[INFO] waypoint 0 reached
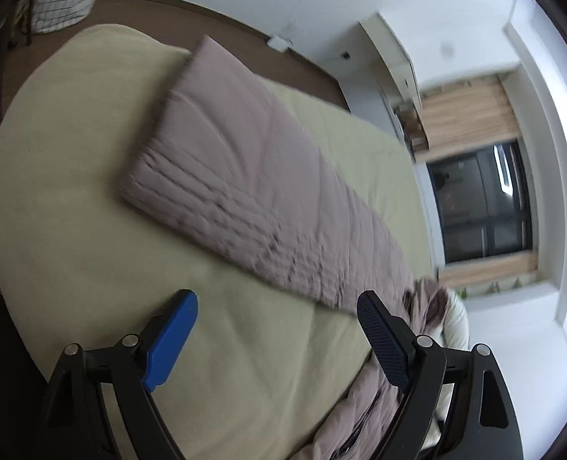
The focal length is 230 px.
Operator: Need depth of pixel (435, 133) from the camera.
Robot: ~187.4 cm
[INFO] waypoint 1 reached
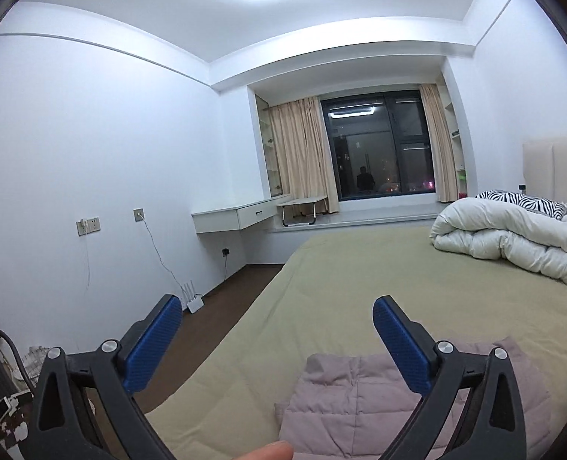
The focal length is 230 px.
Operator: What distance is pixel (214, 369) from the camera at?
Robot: ~41.1 cm
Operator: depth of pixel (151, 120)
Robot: ~158.8 cm
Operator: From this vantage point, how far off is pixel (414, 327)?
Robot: ~7.5 cm
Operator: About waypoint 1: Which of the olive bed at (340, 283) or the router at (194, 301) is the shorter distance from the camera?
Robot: the olive bed
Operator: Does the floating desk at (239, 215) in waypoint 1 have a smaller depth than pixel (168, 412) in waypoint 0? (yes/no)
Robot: no
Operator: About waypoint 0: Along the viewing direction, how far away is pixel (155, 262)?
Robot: ~9.3 cm
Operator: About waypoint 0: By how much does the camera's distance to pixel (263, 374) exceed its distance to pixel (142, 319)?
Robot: ~4.4 cm
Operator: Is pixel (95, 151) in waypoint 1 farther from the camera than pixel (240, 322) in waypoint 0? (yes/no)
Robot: yes
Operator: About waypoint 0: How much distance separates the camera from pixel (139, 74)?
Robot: ~9.3 cm
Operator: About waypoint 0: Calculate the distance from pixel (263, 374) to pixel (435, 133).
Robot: ~262.1 cm
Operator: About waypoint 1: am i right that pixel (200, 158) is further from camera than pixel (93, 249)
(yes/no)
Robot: yes
